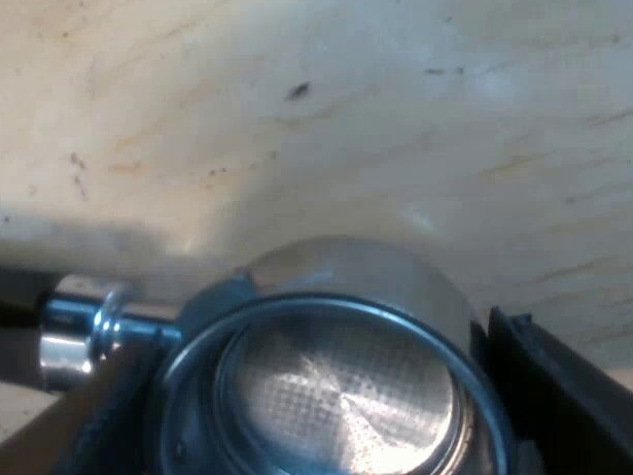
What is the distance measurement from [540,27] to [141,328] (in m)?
0.09

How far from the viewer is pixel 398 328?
0.319 ft

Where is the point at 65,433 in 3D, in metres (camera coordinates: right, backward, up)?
(-0.030, -0.076, -0.024)

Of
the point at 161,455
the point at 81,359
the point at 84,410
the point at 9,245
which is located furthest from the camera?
the point at 9,245

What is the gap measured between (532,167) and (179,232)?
73 millimetres

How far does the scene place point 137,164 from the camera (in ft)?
0.44

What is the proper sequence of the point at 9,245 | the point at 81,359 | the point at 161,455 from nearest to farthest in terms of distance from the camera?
the point at 161,455 → the point at 81,359 → the point at 9,245

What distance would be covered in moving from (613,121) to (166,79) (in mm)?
83

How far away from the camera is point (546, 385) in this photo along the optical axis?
9.1 cm

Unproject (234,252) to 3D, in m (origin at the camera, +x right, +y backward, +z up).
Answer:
(-0.018, -0.135, -0.003)

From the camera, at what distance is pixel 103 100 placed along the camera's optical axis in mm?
130

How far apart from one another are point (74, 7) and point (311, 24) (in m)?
0.05

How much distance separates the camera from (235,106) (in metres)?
0.12

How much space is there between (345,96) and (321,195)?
20 mm

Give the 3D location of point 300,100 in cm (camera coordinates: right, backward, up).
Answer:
(-0.3, -12.0, 2.6)

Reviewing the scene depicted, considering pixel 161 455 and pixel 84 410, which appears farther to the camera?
pixel 161 455

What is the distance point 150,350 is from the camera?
99 mm

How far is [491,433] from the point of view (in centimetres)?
9.9

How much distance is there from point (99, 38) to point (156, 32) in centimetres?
1.3

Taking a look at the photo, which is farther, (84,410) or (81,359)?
(81,359)

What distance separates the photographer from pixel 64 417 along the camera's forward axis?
80mm

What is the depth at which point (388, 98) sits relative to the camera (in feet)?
0.38

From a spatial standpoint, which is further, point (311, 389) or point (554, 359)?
point (311, 389)
